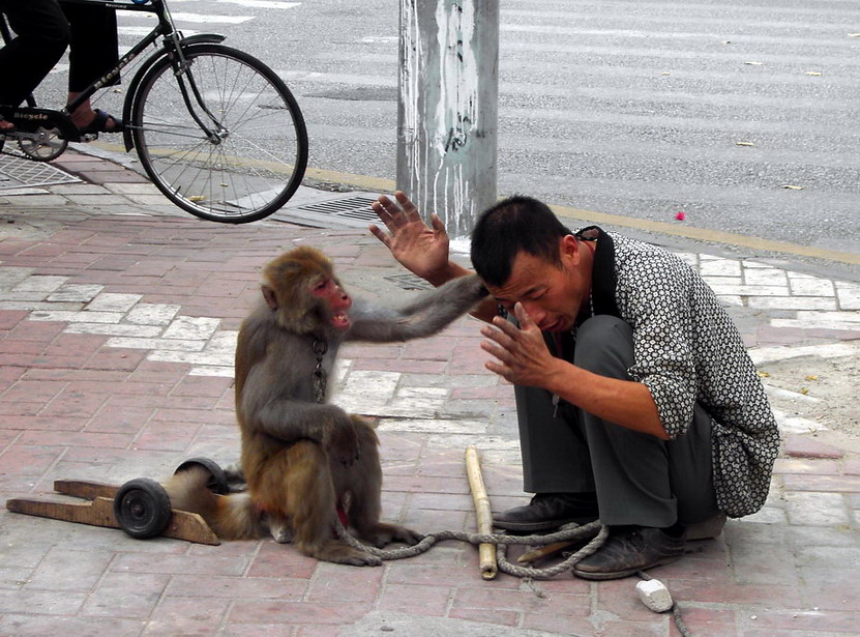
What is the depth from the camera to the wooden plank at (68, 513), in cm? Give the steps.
Edge pixels: (7, 502), (114, 515)
Real size across the view ≈ 32.0 cm
Size in the image = √((114 - 7)² + (515 - 502)²) = 108 px
Focal length ≈ 1300 px
Distance = focal length × real size / size in the image = 1300 × 32.0 / 108 = 385.2 cm
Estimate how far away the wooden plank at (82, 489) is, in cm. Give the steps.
Edge pixels: (53, 487), (116, 492)
Real size across the view ≈ 19.5 cm
Size in the image = √((116 - 53)² + (492 - 487)²) = 63 px
Distance = focal length × real size / size in the image = 1300 × 19.5 / 63 = 402.4 cm
